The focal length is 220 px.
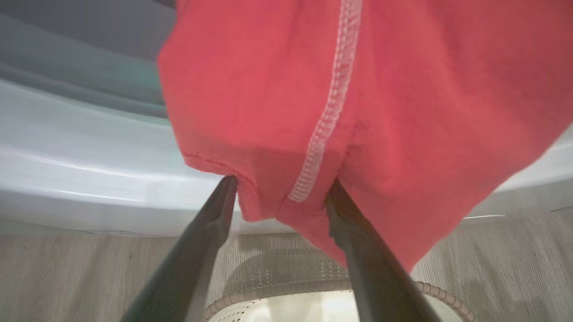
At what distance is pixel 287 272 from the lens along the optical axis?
37.2cm

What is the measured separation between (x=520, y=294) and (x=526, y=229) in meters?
0.12

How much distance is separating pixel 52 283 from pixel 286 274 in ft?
1.52

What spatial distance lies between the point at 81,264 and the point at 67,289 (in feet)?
0.16

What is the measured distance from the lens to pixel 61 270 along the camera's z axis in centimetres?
41.0

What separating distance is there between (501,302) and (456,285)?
0.239 ft

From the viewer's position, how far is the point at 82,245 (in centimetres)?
42.9

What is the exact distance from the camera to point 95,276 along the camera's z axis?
400 mm

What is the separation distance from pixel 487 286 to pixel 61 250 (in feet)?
2.61

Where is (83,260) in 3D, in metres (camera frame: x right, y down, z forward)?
(-0.399, 0.209, 0.415)

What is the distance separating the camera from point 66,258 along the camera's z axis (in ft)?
1.38

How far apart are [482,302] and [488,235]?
112 mm

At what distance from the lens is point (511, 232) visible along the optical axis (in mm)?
373

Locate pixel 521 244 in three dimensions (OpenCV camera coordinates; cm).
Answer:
(41.6, 15.8, 36.2)

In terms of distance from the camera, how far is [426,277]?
351 millimetres

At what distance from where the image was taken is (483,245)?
0.37 meters

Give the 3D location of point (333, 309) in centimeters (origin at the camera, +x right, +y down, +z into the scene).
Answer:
(7.3, 23.5, 32.8)

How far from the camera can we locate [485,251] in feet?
1.18
